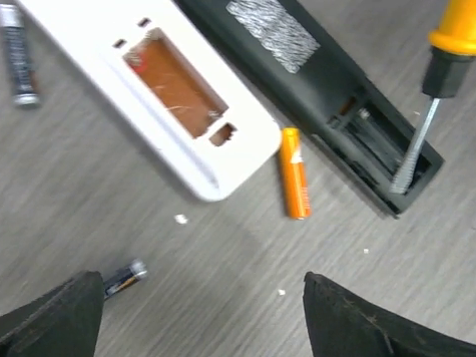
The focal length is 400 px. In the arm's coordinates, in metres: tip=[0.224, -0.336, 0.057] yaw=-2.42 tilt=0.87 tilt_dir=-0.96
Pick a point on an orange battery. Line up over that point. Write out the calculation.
Orange battery: pixel (294, 172)
Spot straight below the gripper: (193, 271)
Error right in the image ≈ 0.047 m
Error up in the image ≈ 0.047 m
Image right, in the arm's axes = (cos(yaw), sin(yaw)) = (cos(-2.42), sin(-2.42)) = (-0.751, -0.661)
Image up, in the arm's axes = (-sin(yaw), cos(yaw)) = (0.661, -0.751)
Move = error right * image right + error up * image up = 0.047 * (-0.751, -0.661) + 0.047 * (0.661, -0.751) = (-0.004, -0.066) m
Target = tip + move = (0.224, -0.336) + (-0.004, -0.066) = (0.220, -0.402) m
Distance to move = sqrt((-0.004)^2 + (-0.066)^2) = 0.066 m
Already lined up (within 0.02 m)? 0.066 >= 0.02, so no
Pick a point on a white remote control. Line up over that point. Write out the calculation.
White remote control: pixel (152, 82)
Spot straight below the gripper: (193, 271)
Error right in the image ≈ -0.019 m
Error up in the image ≈ 0.085 m
Image right, in the arm's axes = (cos(yaw), sin(yaw)) = (cos(-2.42), sin(-2.42)) = (-0.751, -0.661)
Image up, in the arm's axes = (-sin(yaw), cos(yaw)) = (0.661, -0.751)
Move = error right * image right + error up * image up = -0.019 * (-0.751, -0.661) + 0.085 * (0.661, -0.751) = (0.070, -0.051) m
Target = tip + move = (0.224, -0.336) + (0.070, -0.051) = (0.294, -0.387) m
Distance to move = sqrt(0.070^2 + (-0.051)^2) = 0.087 m
Already lined up (within 0.02 m)? 0.087 >= 0.02, so no
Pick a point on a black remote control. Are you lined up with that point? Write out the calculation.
Black remote control: pixel (322, 82)
Spot straight below the gripper: (193, 271)
Error right in the image ≈ 0.058 m
Error up in the image ≈ 0.087 m
Image right, in the arm's axes = (cos(yaw), sin(yaw)) = (cos(-2.42), sin(-2.42)) = (-0.751, -0.661)
Image up, in the arm's axes = (-sin(yaw), cos(yaw)) = (0.661, -0.751)
Move = error right * image right + error up * image up = 0.058 * (-0.751, -0.661) + 0.087 * (0.661, -0.751) = (0.014, -0.104) m
Target = tip + move = (0.224, -0.336) + (0.014, -0.104) = (0.238, -0.440) m
Distance to move = sqrt(0.014^2 + (-0.104)^2) = 0.105 m
Lined up (within 0.02 m)? 0.105 >= 0.02, so no
